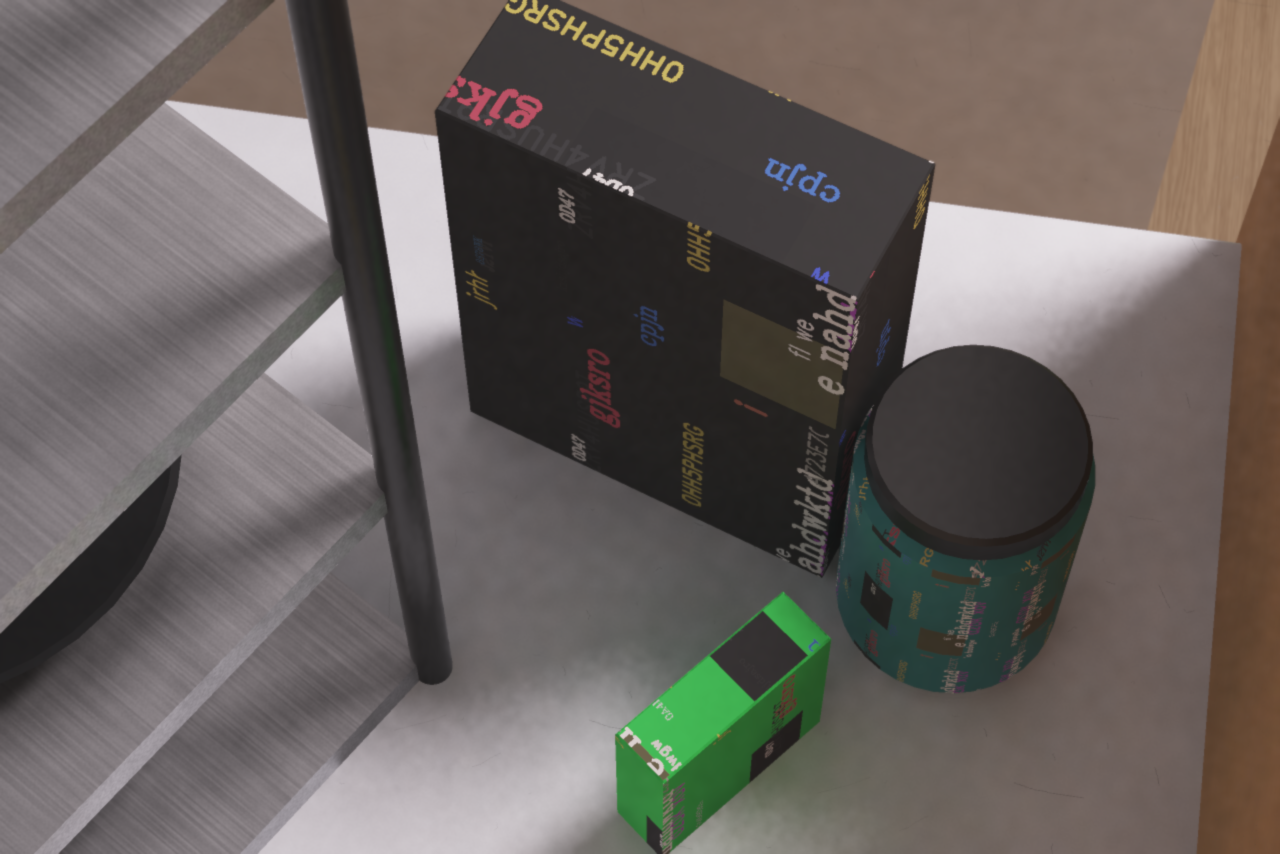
When you look at this photo, can you tell me which of the two, point (303, 201) or point (562, 139), is positioned farther away from the camera that took it?
I think point (303, 201).
What's the straight distance from the jar located at (963, 517) over to the box located at (721, 724) in inches?
approx 4.3 inches
Calculate the distance from point (1246, 559) to point (562, 139). Use inches.
~11.5 inches
How long would a straight line from point (942, 344) to point (303, 201) be in inches?
About 10.5 inches apart.
From this vantage point, how far off is point (290, 156) in inches?
I'd estimate 46.9 inches.
Determine the distance from point (290, 156) to point (1158, 208). Use inches.
Roughly 34.8 inches in a straight line.
Tell me the distance from the viewpoint to the jar located at (963, 517). Use inches.
The camera is 38.2 inches from the jar located at (963, 517).
